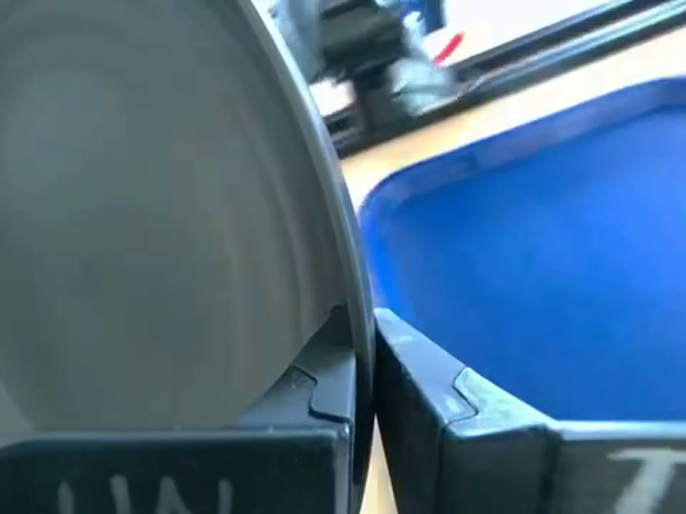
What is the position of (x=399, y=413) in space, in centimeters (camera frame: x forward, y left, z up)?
(7.9, -1.0, -2.7)

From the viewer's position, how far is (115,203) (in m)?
0.137

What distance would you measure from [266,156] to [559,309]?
32.7cm

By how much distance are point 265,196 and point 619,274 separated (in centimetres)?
34.9

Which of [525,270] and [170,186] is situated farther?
[525,270]

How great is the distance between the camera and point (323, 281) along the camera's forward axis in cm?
11.4

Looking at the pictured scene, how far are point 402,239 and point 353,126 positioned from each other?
14.5 cm

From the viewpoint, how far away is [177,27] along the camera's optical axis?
0.367 ft

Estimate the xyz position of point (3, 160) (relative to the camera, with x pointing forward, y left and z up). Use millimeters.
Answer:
(148, 111, 32)

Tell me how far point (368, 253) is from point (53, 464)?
425 mm

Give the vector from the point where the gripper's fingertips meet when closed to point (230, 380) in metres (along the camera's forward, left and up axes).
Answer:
(0.027, 0.041, -0.018)

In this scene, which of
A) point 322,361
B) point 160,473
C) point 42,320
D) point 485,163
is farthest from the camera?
point 485,163

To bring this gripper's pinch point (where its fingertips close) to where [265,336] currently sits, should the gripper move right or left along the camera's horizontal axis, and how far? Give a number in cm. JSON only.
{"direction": "left", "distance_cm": 2.9}

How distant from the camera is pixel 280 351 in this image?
0.415ft

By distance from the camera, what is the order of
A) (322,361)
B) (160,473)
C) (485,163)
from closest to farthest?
(160,473), (322,361), (485,163)

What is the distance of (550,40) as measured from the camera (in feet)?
1.764

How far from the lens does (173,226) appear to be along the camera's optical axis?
0.432 ft

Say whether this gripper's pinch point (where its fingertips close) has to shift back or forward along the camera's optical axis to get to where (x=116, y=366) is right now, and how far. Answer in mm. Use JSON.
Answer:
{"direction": "forward", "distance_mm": 40}

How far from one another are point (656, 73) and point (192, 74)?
21.51 inches

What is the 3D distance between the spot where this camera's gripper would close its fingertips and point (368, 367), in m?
0.022

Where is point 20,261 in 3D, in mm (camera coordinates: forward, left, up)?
(155, 110, -2)

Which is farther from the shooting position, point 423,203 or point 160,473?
point 423,203

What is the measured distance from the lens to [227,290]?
13.1 cm

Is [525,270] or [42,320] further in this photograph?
[525,270]

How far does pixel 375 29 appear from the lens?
43.2 cm

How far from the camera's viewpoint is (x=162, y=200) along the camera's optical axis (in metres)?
0.131

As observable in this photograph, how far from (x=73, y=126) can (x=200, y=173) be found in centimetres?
4.6
